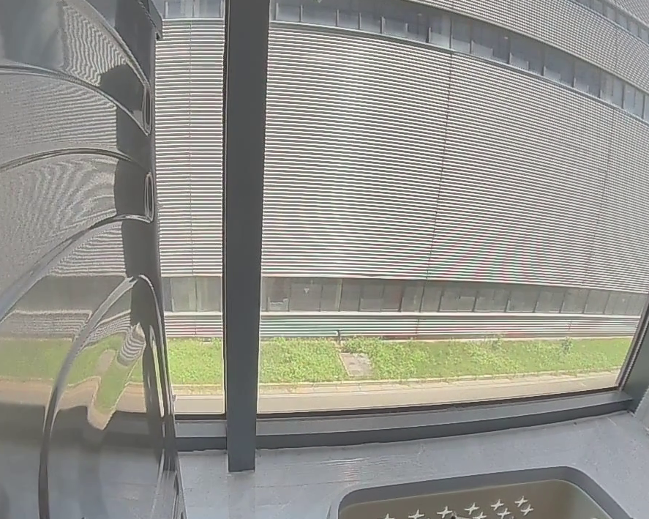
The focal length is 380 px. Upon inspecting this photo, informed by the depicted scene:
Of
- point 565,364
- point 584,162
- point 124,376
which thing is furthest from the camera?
point 565,364

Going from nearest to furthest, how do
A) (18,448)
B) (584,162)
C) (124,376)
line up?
(18,448) → (124,376) → (584,162)

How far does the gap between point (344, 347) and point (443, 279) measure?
0.311 metres

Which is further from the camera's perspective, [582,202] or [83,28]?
[582,202]

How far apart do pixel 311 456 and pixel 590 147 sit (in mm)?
1151

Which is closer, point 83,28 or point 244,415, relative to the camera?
point 83,28

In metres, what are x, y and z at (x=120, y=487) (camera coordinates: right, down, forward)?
(-0.139, 0.154, 0.206)

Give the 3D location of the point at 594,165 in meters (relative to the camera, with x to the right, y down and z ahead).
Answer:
(0.786, -0.297, 1.016)

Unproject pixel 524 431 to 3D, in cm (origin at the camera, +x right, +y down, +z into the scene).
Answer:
(64.6, 50.4, 105.8)

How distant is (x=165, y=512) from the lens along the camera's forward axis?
33.3 cm

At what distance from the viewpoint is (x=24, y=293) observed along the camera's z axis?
0.392 ft

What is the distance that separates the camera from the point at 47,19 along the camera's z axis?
12.9 cm

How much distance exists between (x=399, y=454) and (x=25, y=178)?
3.319ft

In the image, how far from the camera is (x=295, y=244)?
868 mm

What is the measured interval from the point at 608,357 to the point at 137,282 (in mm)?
1592

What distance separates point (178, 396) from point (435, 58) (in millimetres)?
1016

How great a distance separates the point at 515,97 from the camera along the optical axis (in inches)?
35.73

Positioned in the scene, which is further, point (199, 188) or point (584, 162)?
point (584, 162)

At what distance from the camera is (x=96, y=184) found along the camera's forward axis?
7.92 inches

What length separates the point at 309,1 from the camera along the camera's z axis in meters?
0.748

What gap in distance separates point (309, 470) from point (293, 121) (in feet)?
2.619

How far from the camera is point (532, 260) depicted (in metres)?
1.040

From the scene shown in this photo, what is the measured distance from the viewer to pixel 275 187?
82.8 cm
